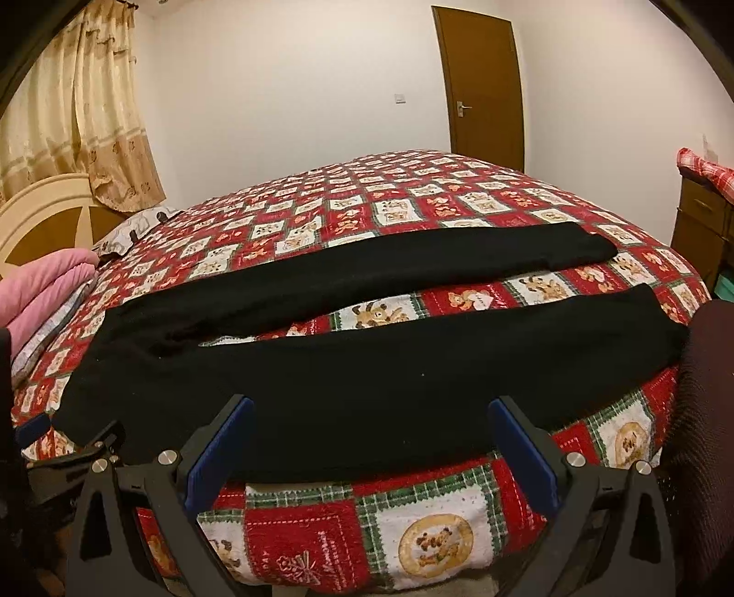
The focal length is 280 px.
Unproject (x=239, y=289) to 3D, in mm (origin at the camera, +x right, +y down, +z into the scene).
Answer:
(-180, -37, 357)

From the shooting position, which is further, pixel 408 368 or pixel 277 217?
pixel 277 217

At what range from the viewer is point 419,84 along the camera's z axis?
182.3cm

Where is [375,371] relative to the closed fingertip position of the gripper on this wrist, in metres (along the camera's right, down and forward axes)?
(0.003, 0.008, 0.091)

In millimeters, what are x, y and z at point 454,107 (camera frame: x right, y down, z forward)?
(774, -1899, 1970)

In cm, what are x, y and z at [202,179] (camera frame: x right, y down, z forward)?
(-139.6, -113.4, 183.5)

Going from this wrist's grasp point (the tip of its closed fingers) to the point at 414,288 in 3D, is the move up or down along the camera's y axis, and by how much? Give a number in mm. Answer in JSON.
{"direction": "up", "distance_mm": 66}

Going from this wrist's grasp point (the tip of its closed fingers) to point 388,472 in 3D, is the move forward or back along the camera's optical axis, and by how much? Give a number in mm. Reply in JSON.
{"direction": "forward", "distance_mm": 41}

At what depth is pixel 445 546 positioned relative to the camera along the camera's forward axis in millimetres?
131

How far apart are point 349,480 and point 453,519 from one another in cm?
7.6

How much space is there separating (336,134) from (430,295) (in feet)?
7.389

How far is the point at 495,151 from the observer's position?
2261mm

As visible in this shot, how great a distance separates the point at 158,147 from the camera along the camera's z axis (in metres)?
1.409

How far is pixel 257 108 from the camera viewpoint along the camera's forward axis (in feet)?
5.468

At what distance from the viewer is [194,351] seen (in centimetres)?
26.1

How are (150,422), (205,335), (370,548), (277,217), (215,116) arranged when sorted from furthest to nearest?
(215,116)
(277,217)
(205,335)
(150,422)
(370,548)

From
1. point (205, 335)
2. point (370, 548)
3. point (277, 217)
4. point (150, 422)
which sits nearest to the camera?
point (370, 548)

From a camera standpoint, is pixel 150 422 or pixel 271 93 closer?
pixel 150 422

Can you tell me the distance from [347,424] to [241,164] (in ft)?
7.810

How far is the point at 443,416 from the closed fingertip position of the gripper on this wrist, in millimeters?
86

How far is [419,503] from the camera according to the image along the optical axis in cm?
15.5

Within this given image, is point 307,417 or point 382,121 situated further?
point 382,121

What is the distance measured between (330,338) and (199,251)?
49.8 cm

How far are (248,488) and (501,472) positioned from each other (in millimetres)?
181

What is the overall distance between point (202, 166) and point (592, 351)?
8.438 feet

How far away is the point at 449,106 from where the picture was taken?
6.447 ft

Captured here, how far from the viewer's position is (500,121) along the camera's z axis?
2065 mm
